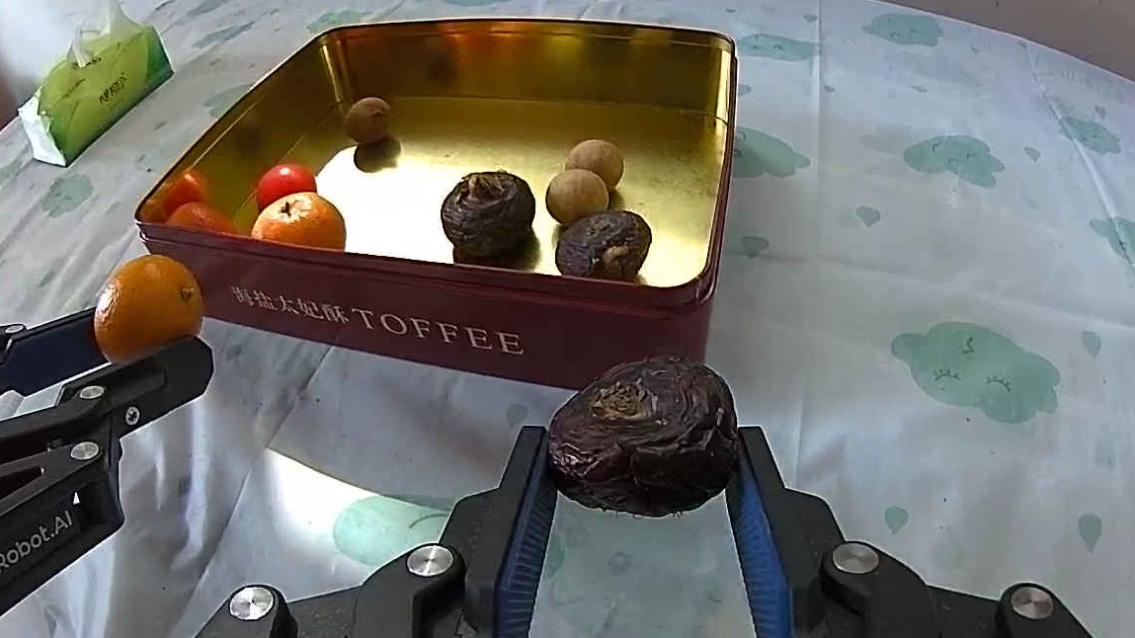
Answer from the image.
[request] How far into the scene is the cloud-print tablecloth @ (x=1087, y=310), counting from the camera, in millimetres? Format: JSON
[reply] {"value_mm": 223}
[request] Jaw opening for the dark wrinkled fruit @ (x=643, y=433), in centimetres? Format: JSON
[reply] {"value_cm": 4}
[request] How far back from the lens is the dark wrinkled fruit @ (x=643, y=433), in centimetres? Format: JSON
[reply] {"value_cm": 11}
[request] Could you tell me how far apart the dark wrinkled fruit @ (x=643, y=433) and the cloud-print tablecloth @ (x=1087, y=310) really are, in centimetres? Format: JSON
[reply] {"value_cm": 23}
